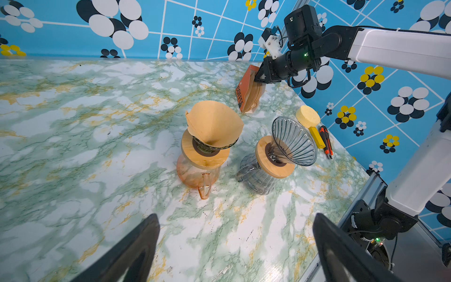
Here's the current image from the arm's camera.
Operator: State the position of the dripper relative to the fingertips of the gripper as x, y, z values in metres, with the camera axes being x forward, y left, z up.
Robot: (0.272, -0.134, 0.027)
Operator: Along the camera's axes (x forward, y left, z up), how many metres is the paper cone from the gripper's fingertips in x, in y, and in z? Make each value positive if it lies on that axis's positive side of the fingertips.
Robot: (0.224, 0.041, 0.062)
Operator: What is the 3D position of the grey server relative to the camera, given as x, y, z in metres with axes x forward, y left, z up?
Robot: (0.370, -0.050, -0.099)
